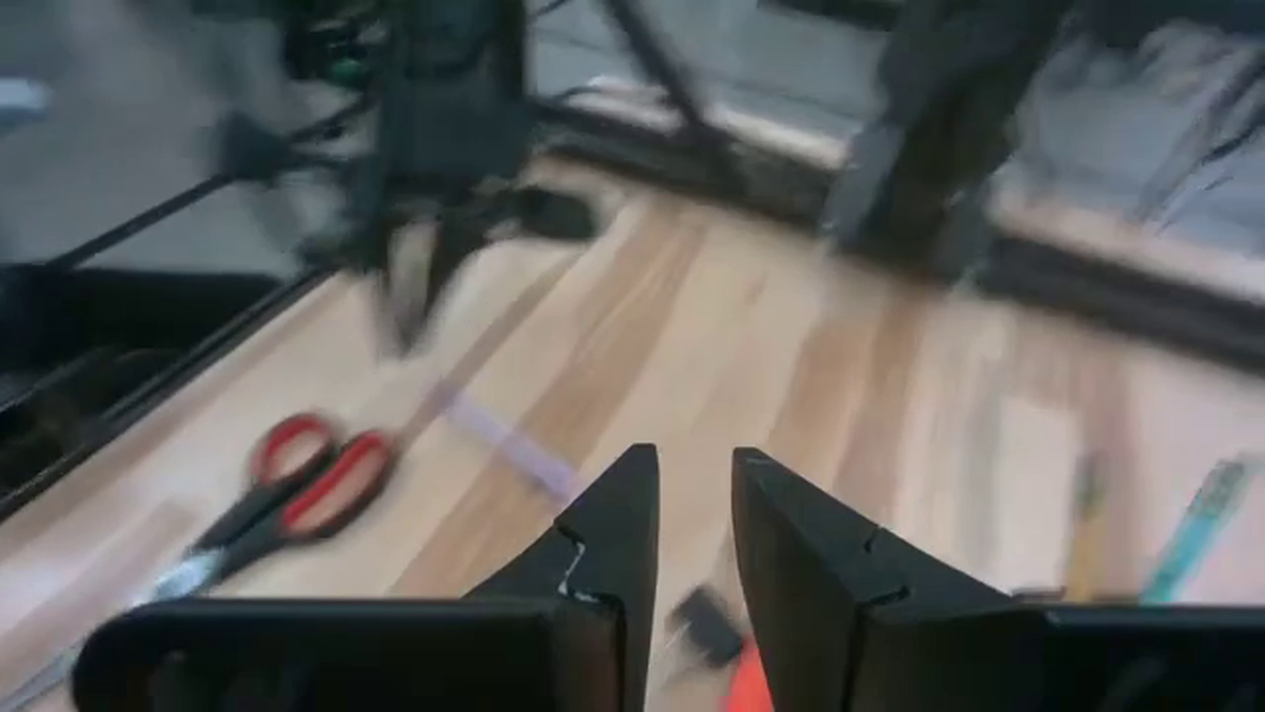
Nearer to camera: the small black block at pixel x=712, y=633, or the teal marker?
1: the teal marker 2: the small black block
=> 2
